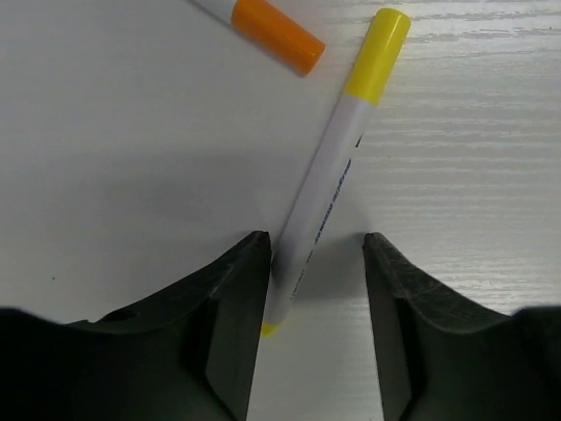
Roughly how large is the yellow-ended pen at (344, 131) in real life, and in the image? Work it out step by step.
Actual size ≈ 12.0 cm
Edges: (264, 323), (396, 10)
Size in the image = √((396 − 264)² + (323 − 10)²) = 340 px
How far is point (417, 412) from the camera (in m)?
0.07
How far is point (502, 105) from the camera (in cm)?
14.4
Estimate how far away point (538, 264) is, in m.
0.16
